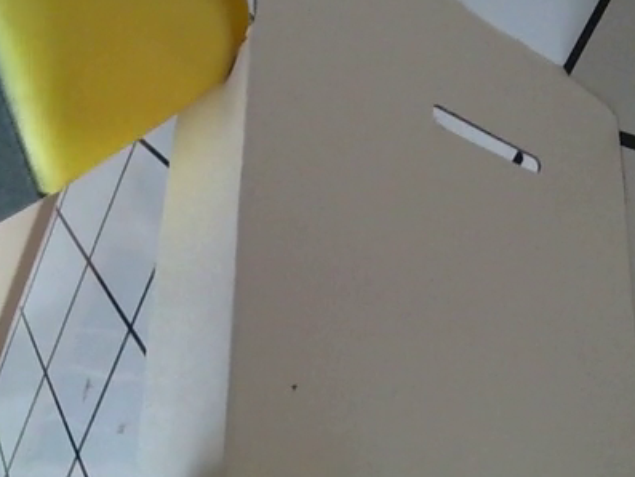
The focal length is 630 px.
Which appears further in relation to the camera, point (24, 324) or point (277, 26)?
point (24, 324)

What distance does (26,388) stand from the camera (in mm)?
512

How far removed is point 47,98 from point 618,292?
0.490 feet

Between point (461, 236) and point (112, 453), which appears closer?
point (461, 236)

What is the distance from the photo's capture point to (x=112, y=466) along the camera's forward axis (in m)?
0.372

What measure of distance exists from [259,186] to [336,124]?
0.90 inches

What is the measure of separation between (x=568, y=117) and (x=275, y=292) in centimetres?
11.4

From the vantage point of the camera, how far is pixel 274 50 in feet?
0.371

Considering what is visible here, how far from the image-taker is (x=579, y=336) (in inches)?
6.24

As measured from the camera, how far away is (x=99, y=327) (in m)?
0.429

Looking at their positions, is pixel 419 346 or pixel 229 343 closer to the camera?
pixel 229 343

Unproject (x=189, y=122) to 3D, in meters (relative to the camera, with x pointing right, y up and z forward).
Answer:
(-0.026, 0.023, 0.128)

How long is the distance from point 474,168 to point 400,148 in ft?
0.078

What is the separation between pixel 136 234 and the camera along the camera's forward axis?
16.45 inches

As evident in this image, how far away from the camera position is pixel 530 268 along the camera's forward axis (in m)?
0.151

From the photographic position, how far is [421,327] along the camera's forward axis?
12.4cm

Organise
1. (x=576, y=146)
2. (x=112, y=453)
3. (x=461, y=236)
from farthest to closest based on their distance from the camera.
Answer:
(x=112, y=453) → (x=576, y=146) → (x=461, y=236)

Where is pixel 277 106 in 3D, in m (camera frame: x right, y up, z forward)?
(-0.007, 0.023, 0.112)

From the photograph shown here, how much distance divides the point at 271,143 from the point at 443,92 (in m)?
0.053

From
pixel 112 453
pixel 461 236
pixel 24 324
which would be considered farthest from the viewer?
pixel 24 324

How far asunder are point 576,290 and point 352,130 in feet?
0.258

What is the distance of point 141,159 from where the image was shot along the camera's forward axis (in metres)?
0.439

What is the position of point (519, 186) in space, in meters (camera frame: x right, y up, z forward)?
(0.049, 0.012, 0.156)
